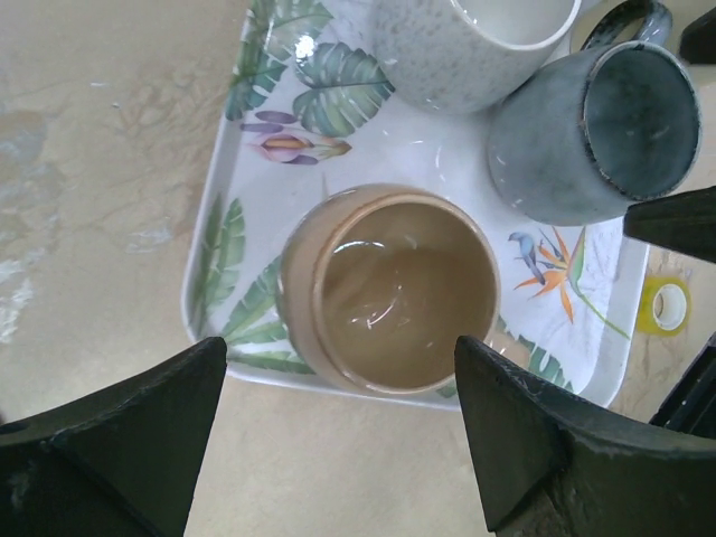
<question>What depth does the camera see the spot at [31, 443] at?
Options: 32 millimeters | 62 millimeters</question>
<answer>62 millimeters</answer>
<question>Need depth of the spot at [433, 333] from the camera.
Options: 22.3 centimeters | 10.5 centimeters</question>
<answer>22.3 centimeters</answer>
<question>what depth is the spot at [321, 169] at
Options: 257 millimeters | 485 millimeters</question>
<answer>257 millimeters</answer>
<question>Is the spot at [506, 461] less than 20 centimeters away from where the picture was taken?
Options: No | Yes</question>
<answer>Yes</answer>
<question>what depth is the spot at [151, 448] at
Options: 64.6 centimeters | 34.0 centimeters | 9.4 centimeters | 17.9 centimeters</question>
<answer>9.4 centimeters</answer>
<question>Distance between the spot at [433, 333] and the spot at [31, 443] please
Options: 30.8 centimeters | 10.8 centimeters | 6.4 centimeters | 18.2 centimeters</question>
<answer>18.2 centimeters</answer>
